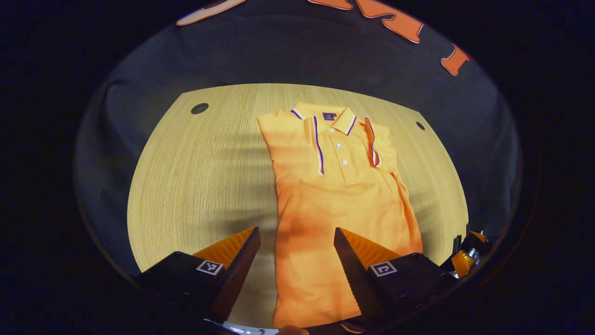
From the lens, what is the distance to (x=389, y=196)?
270mm

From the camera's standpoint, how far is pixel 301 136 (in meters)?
0.309

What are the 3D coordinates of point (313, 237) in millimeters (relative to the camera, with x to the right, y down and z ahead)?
(27, 123, 217)

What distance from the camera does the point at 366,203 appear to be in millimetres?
256

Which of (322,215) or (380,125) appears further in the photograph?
(380,125)

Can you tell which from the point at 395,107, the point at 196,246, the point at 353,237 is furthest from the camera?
the point at 395,107

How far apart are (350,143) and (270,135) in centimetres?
18.3

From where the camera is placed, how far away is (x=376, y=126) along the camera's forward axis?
36.2cm

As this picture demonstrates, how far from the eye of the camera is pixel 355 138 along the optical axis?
33.7 cm

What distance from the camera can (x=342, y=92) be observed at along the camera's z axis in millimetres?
467

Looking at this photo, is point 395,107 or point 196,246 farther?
point 395,107

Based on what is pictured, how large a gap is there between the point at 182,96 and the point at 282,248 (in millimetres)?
642

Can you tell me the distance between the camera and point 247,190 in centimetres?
24.7

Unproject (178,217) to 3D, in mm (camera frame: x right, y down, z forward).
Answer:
(-219, 100, 196)

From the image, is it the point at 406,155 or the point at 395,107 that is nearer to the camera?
the point at 406,155

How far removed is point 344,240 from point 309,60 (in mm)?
519

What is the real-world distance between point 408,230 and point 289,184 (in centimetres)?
28.8

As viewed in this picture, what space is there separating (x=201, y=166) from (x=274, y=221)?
0.619ft

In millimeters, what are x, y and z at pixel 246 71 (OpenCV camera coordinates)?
(-166, -370, 369)

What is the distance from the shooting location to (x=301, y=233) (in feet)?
0.714

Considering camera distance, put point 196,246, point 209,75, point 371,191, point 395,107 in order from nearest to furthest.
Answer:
point 196,246
point 371,191
point 209,75
point 395,107

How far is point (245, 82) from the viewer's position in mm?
414
